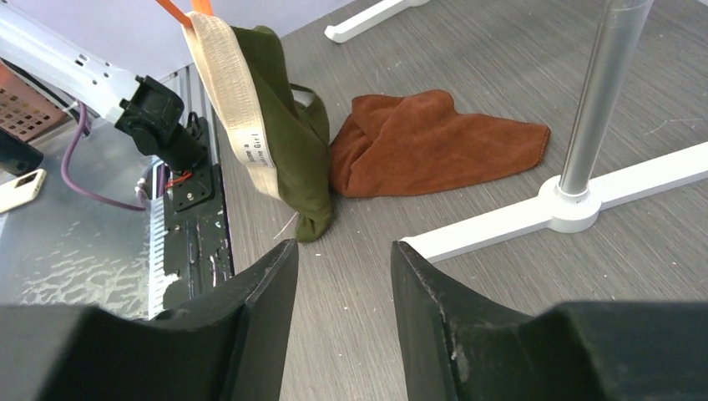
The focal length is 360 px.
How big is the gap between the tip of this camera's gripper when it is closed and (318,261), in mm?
304

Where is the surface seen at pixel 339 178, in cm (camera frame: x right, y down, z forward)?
(-1.3, -3.4, 46.8)

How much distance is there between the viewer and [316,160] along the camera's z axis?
17.22 inches

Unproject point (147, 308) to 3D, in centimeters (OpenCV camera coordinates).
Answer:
(-27.5, 14.1, 48.7)

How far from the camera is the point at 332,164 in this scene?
488mm

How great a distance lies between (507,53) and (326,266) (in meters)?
0.40

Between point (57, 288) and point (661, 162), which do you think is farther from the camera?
point (57, 288)

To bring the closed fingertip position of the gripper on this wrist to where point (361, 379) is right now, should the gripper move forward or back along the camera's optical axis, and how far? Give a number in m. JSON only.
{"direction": "forward", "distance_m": 0.213}

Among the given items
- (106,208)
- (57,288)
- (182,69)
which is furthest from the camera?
(182,69)

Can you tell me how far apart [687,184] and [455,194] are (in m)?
0.23

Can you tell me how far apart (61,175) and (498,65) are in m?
0.84

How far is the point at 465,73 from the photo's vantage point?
53.2 cm

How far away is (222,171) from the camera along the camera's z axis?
1.922 ft

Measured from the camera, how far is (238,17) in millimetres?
759

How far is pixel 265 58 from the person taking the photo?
1.181ft

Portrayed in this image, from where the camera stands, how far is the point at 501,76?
50.8 cm

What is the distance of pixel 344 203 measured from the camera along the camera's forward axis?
1.572ft

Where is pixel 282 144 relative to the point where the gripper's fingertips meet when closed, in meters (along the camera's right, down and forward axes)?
(-0.066, -0.081, 0.226)

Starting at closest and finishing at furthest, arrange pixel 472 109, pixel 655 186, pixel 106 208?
pixel 655 186
pixel 472 109
pixel 106 208

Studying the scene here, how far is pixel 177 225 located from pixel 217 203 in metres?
0.07

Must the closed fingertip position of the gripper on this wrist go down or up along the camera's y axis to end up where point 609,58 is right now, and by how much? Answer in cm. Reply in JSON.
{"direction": "up", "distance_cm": 11.2}

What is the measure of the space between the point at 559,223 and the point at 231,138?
0.34 meters

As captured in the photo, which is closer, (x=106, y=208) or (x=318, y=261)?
(x=318, y=261)

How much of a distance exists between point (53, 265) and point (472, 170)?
67.2 cm

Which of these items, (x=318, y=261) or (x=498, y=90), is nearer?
(x=318, y=261)

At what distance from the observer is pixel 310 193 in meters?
0.43

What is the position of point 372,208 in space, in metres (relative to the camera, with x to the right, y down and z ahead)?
(0.030, 0.004, 0.462)
